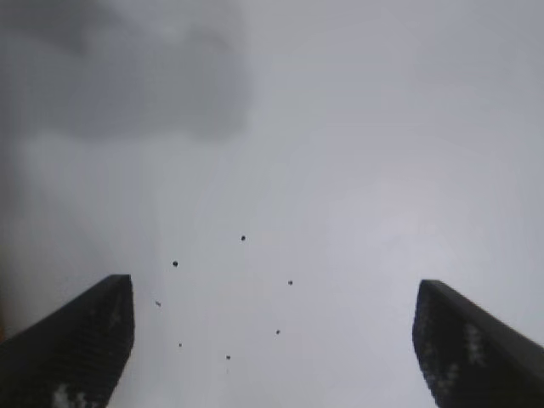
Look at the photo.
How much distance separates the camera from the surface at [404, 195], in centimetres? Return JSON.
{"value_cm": 27.1}
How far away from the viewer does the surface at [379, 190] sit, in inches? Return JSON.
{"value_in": 10.6}
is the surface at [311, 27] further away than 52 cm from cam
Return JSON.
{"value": false}
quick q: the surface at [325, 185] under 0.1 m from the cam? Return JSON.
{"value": false}
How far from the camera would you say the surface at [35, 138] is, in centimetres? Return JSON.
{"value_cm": 26.0}
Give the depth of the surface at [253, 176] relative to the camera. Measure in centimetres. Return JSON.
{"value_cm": 26.7}
